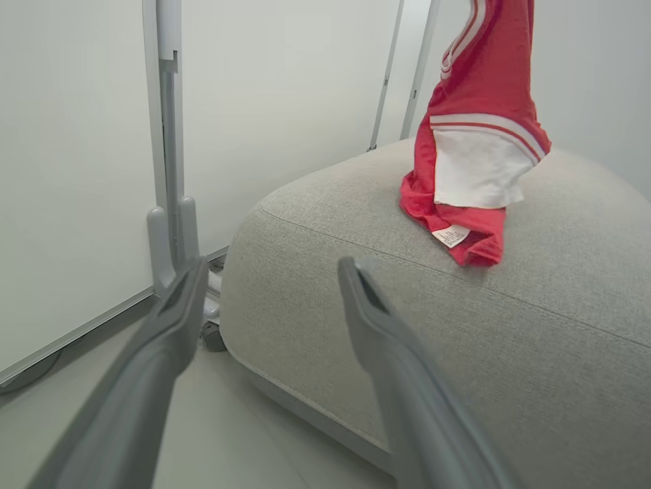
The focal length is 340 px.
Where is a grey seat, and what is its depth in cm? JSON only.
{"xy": [581, 335], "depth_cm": 26.5}
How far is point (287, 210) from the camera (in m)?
0.420
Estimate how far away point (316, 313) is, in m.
0.378
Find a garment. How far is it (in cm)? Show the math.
Pixel: (484, 143)
Endpoints: (427, 108), (548, 150)
Apparent size = √((548 - 427)² + (150 - 108)²) = 128 px
Physical size ≈ 12.7 cm
Distance = focal length × physical size / apparent size = 340 × 12.7 / 128 = 33.7 cm
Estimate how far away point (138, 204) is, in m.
0.601
